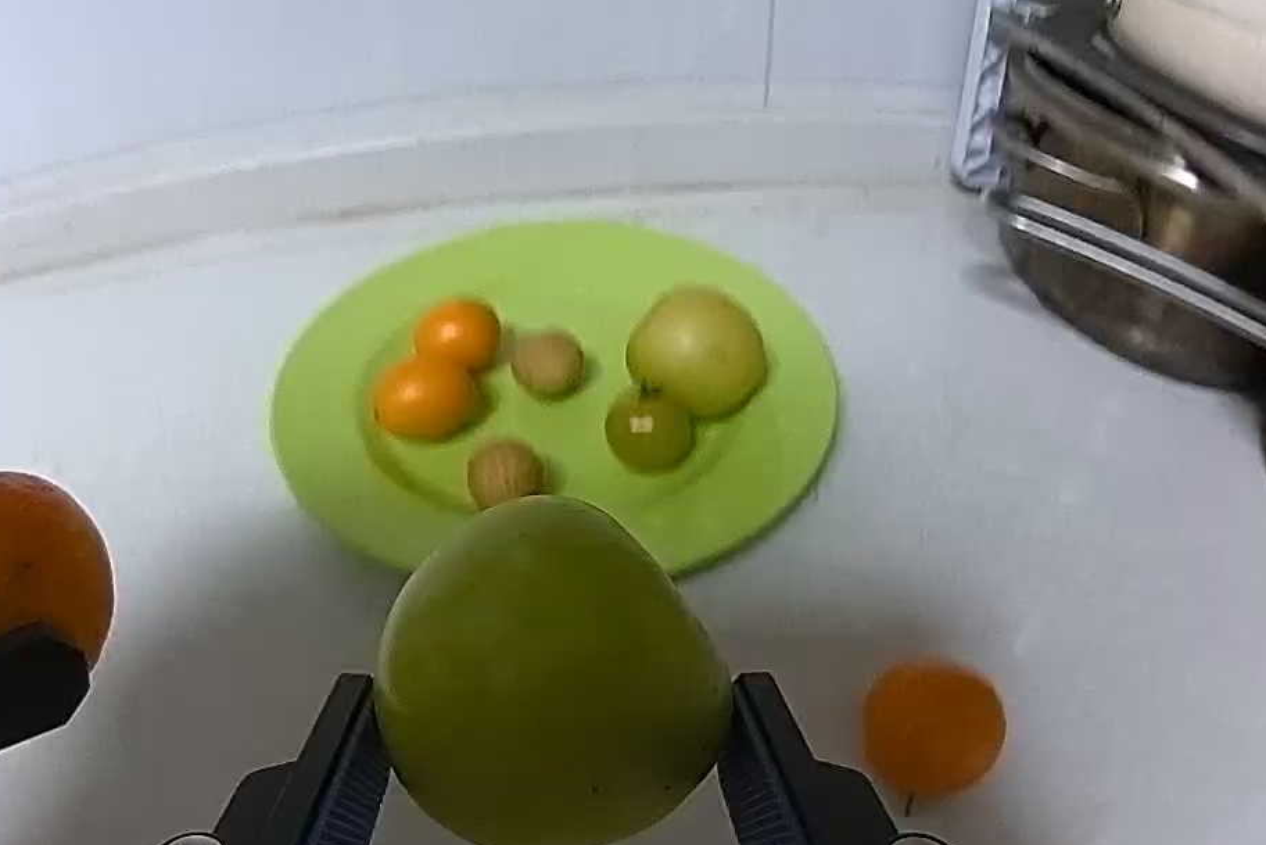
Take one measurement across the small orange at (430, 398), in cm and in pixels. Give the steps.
True size: about 4.1 cm
Opposite edges: (372, 398), (480, 398)
Apparent size = 480 - 372 = 108 px
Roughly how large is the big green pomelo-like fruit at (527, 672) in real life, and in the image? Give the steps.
True size: about 4.4 cm
Opposite edges: (431, 555), (652, 822)
Apparent size = sqrt((652 - 431)^2 + (822 - 555)^2) = 347 px
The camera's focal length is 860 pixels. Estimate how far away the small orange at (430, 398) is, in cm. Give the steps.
Depth = focal length * true size / apparent size = 860 * 4.1 / 108 = 32.6 cm
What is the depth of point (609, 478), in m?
0.308
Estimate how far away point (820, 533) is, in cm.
29.0
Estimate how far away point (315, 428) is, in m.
0.320
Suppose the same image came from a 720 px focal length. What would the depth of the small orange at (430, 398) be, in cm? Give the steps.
Depth = focal length * true size / apparent size = 720 * 4.1 / 108 = 27.3 cm
